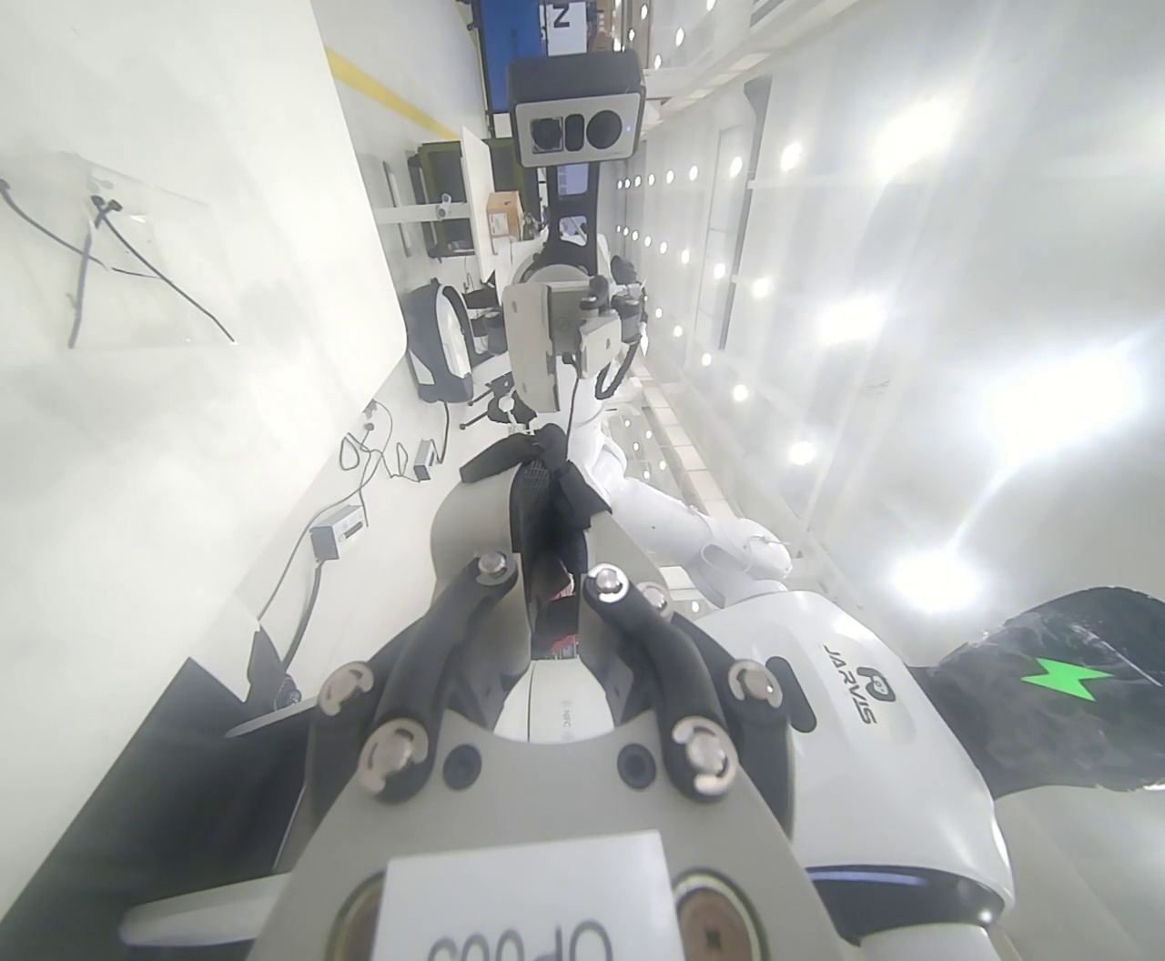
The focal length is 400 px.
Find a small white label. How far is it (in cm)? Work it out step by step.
Location: (592, 899)
Opposite edges: (383, 895), (672, 895)
Apparent size = 672 - 383 = 289 px
Physical size ≈ 3.2 cm
Depth = focal length × physical size / apparent size = 400 × 3.2 / 289 = 4.4 cm
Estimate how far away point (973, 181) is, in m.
3.133
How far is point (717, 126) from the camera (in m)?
5.525
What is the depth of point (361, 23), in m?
2.253
